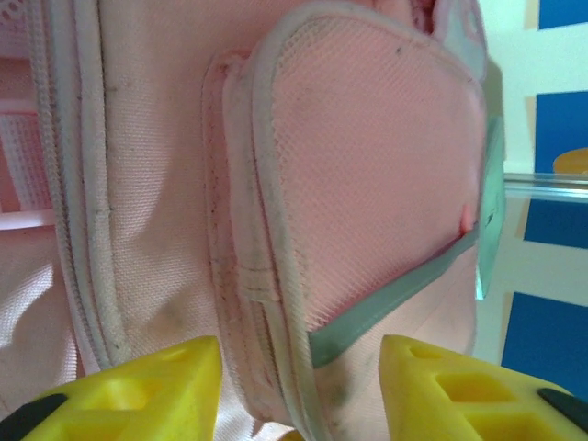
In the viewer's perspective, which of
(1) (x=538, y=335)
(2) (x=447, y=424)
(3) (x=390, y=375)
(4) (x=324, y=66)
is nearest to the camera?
(2) (x=447, y=424)

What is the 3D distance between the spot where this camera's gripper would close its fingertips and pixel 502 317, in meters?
0.762

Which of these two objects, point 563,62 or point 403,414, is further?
point 563,62

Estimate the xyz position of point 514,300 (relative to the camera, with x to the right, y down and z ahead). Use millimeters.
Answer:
(440, 162, 715)

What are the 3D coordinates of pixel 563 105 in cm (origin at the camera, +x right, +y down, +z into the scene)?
(42.4, -18.1, 56.3)

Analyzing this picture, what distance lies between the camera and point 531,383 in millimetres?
66

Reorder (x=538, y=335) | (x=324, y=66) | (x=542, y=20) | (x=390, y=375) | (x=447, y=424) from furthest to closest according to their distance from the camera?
(x=538, y=335) → (x=542, y=20) → (x=324, y=66) → (x=390, y=375) → (x=447, y=424)

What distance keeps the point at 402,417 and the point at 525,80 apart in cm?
62.7

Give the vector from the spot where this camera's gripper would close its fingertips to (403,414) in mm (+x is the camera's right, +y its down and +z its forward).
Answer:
(21, 6, -19)

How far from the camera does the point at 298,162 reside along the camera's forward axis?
10.7cm

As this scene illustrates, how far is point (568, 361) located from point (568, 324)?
6.5 cm

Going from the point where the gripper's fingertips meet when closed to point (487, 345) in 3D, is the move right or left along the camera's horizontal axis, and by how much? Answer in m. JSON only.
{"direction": "right", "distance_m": 0.380}

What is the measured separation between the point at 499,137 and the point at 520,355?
422mm

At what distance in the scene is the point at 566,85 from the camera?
1.740ft

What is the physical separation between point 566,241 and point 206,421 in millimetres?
844

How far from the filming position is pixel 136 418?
2.29 inches

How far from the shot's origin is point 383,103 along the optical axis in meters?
0.141

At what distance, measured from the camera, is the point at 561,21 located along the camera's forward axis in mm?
447

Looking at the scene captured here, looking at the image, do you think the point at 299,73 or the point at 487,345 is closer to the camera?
the point at 299,73

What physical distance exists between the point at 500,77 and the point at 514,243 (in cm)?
36.6

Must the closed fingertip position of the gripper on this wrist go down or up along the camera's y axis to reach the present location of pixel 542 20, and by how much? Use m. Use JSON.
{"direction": "up", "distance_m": 0.288}

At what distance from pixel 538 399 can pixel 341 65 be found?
0.106 metres

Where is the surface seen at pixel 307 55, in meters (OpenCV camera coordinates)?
(0.004, -0.050, 0.110)

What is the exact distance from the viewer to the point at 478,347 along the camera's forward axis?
714 mm

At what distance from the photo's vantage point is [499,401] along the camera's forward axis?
6.4 cm

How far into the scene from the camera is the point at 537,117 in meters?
0.605

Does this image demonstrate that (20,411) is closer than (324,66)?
Yes
